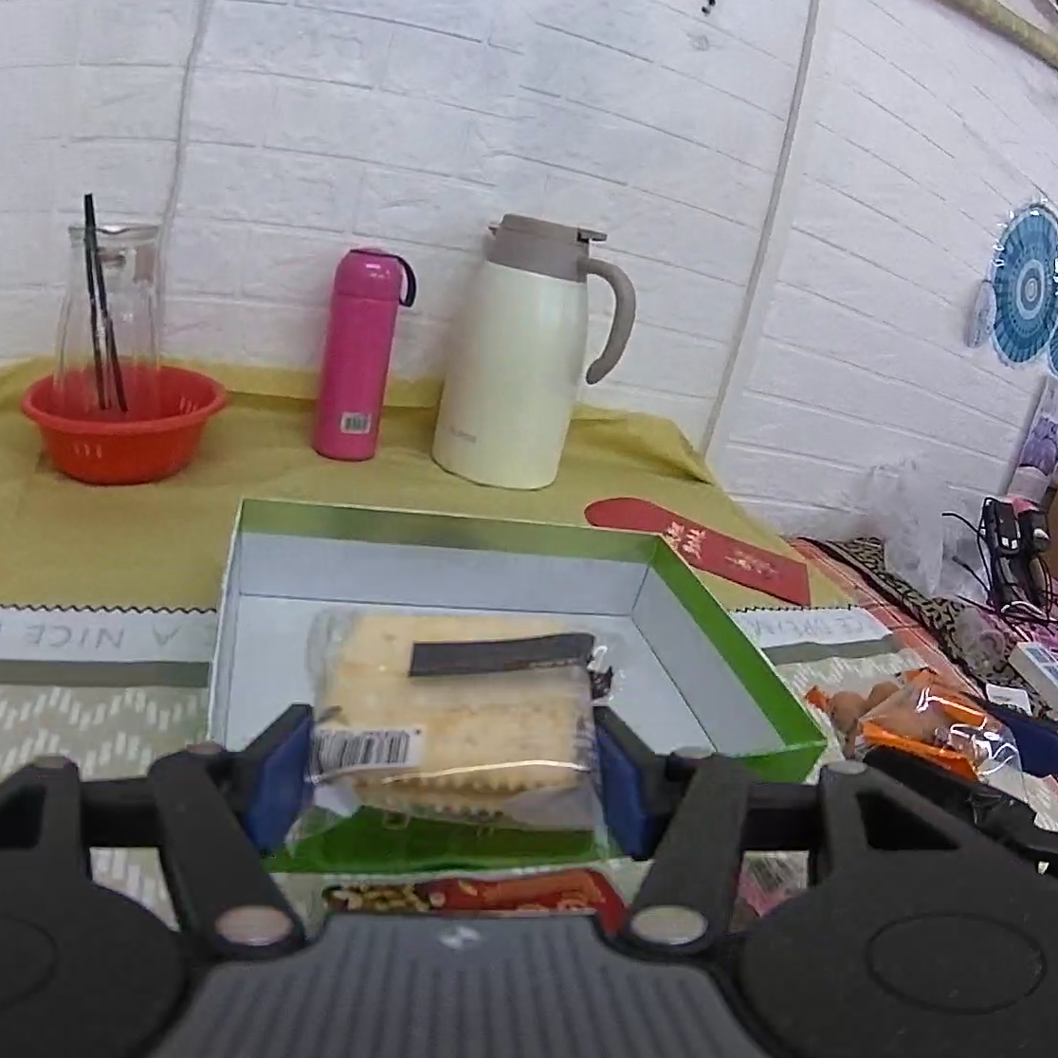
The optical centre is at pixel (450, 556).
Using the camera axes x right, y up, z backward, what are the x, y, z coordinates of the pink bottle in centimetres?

(-8.5, 23.8, -60.1)

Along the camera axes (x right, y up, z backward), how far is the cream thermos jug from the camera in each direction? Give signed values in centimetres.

(4.8, 18.0, -63.3)

